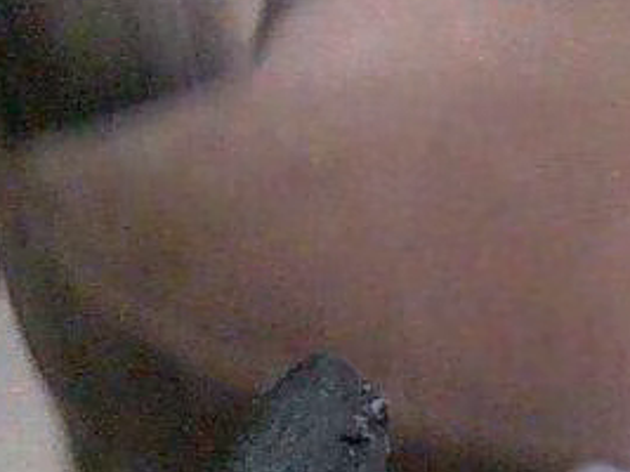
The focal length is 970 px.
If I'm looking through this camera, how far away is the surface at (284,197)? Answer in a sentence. It's 44.4 cm away.
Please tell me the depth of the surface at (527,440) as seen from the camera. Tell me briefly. Close to 36.7 cm.
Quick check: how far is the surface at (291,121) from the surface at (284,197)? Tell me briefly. About 6.1 cm apart.
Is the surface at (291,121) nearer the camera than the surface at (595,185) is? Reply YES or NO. NO.
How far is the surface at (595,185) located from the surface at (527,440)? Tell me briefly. Straight line: 12.8 cm.
